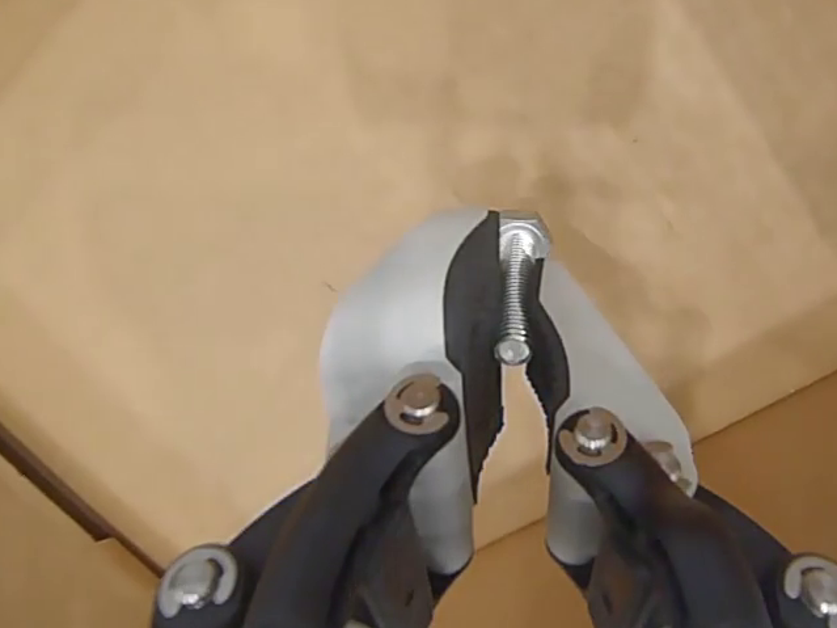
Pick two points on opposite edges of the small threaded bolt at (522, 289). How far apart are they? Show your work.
Physical size ≈ 3.2 cm
Edges: (518, 365), (526, 216)
Size in pixels = √((526 - 518)² + (365 - 216)²) = 149 px
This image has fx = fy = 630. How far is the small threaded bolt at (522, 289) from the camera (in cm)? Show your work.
Distance = focal length × physical size / size in pixels = 630 × 3.2 / 149 = 13.5 cm
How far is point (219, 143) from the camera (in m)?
0.155
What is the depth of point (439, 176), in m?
0.151
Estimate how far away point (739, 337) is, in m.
0.158
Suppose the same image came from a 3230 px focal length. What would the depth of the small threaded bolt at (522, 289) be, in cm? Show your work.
Distance = focal length × physical size / size in pixels = 3230 × 3.2 / 149 = 69.4 cm
